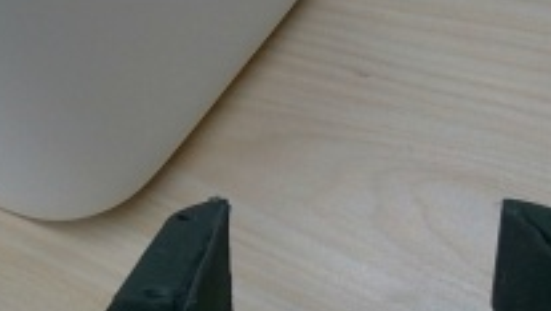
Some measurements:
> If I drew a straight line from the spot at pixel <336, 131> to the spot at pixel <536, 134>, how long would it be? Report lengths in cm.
It comes to 6.5 centimetres.
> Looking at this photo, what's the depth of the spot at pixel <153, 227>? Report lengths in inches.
The camera is 7.2 inches from the spot at pixel <153, 227>.
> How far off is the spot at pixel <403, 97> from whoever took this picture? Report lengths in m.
0.201 metres, roughly.
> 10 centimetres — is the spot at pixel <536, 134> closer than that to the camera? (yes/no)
No.
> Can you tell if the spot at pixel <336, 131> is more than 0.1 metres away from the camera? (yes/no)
Yes.
